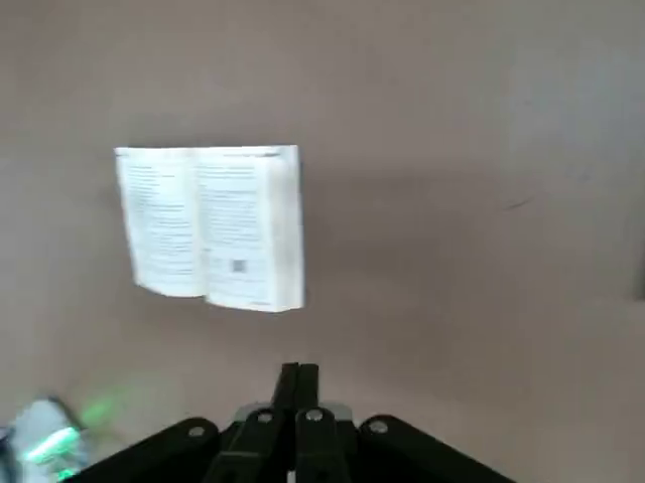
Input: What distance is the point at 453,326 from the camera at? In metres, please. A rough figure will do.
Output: 0.51
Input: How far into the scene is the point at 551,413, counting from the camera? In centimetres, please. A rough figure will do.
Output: 48
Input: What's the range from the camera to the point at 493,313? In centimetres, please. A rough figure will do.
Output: 48
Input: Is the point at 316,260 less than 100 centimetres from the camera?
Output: yes
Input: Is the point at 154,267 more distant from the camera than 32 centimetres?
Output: yes
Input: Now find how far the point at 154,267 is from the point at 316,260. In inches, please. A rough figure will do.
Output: 11
